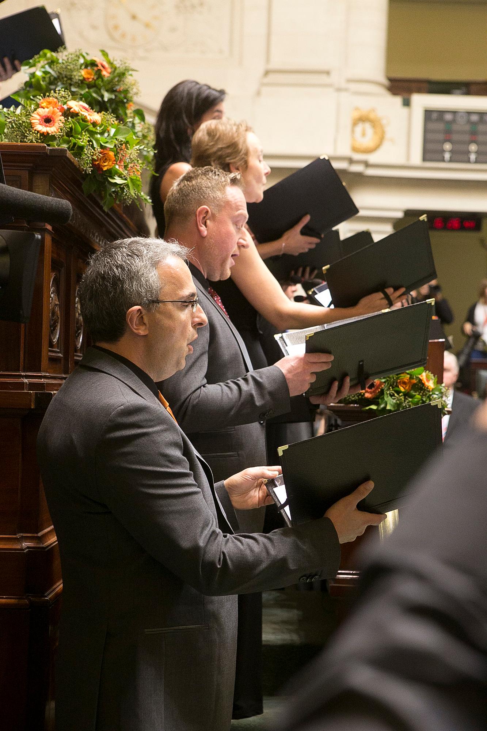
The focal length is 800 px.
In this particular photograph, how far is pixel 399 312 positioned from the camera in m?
2.05

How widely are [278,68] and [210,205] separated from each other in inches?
318

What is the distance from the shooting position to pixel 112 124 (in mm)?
2477

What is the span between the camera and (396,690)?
0.37 metres

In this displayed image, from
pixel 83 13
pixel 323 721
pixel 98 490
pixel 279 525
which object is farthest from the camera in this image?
pixel 83 13

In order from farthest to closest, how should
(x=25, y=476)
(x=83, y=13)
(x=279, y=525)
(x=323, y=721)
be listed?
(x=83, y=13) → (x=279, y=525) → (x=25, y=476) → (x=323, y=721)

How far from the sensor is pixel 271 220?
9.63 feet

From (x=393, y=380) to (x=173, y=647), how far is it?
63.5 inches

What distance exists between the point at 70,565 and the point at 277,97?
8.91m

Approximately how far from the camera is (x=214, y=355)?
226 centimetres

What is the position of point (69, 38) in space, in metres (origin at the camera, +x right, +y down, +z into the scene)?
(-2.11, -3.96, 9.69)

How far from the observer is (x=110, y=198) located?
241cm

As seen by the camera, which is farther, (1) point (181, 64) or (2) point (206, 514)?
(1) point (181, 64)

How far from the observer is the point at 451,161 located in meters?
10.1

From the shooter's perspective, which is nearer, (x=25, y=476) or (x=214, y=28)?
(x=25, y=476)

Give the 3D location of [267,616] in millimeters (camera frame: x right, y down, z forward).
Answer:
(123, 1276, 4070)

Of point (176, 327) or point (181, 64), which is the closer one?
point (176, 327)

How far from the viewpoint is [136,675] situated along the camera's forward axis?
1.48 m

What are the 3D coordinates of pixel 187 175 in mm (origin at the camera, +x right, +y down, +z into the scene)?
(-161, -552, 2322)

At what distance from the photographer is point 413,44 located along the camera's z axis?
14.7 m

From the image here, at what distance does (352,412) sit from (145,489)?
5.31 feet

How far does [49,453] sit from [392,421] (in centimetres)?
66

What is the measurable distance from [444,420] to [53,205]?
7.86 feet
